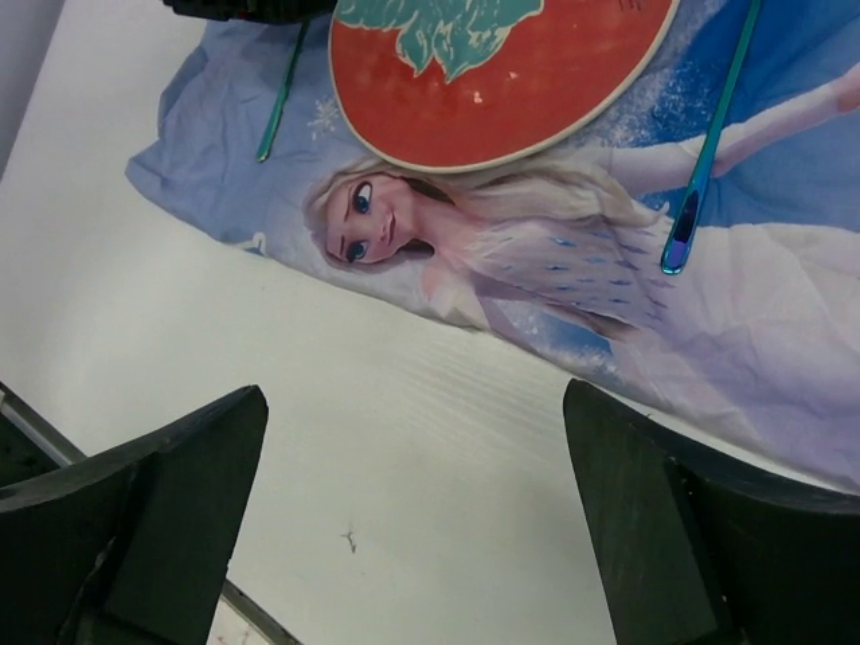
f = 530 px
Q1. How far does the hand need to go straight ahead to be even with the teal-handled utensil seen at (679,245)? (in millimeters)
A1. 107 millimeters

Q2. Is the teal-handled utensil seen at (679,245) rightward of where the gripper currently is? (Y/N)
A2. Y

